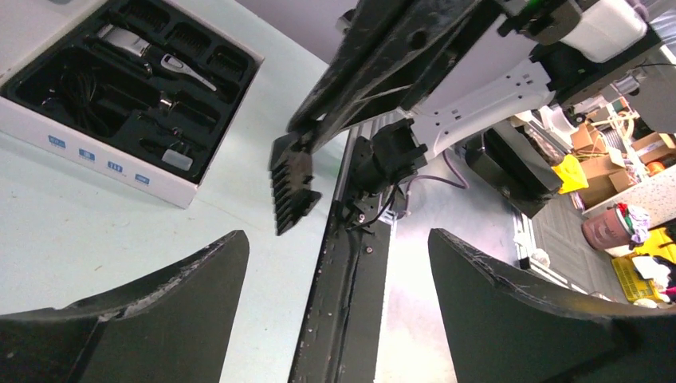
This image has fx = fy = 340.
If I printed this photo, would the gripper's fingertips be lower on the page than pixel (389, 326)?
no
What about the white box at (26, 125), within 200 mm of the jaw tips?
no
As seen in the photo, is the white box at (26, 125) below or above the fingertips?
above
